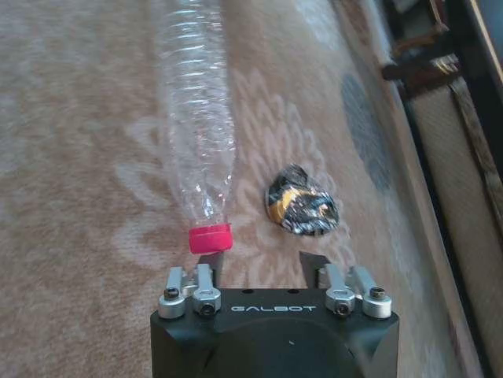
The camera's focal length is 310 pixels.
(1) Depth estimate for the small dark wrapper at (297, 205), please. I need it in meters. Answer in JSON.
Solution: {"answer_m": 0.354}
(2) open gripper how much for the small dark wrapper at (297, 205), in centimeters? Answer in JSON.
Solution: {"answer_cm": 8.3}
